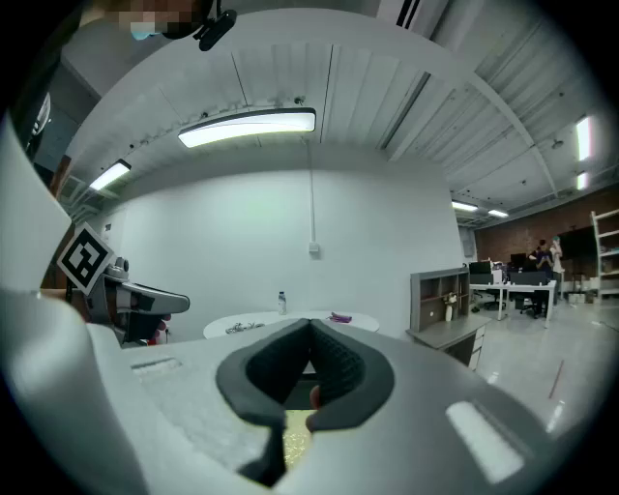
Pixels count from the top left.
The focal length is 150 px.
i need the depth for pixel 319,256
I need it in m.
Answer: 1.373 m.
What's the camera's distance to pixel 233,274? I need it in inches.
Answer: 52.0 in.
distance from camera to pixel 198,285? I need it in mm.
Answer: 1287 mm.
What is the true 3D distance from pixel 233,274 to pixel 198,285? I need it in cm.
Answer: 44.3 cm.
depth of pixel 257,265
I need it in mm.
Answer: 1340 mm.
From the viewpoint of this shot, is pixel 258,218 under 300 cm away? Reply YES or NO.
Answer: YES.
